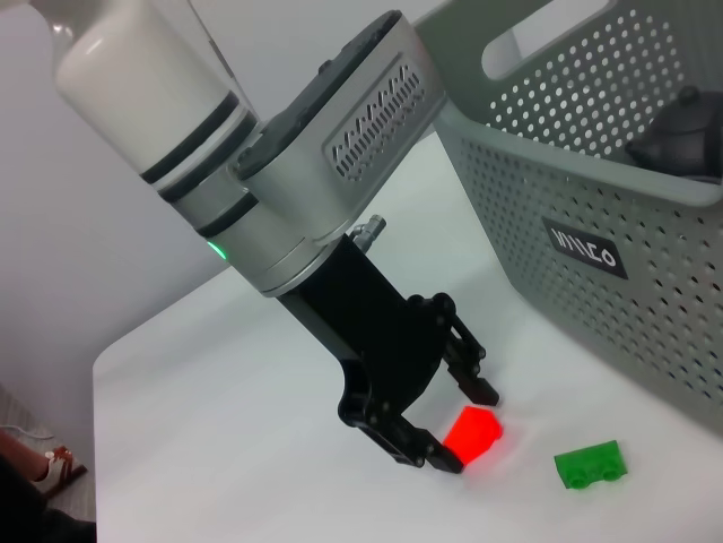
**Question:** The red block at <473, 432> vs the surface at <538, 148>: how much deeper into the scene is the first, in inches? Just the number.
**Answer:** 3.4

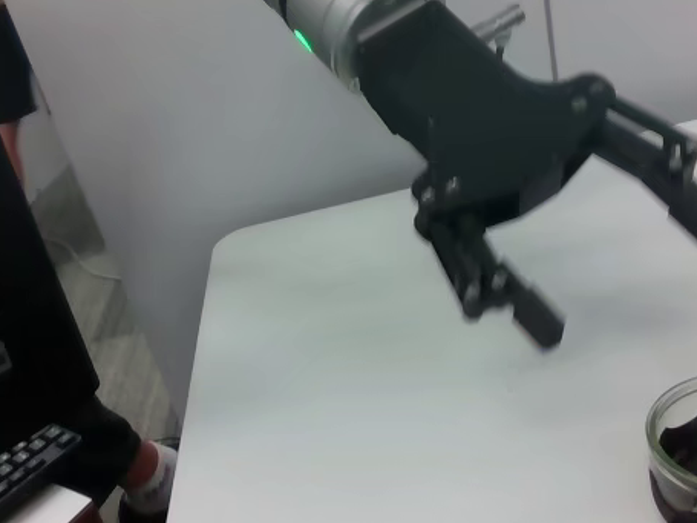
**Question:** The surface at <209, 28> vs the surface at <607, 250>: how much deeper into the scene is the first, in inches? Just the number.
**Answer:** 3.9

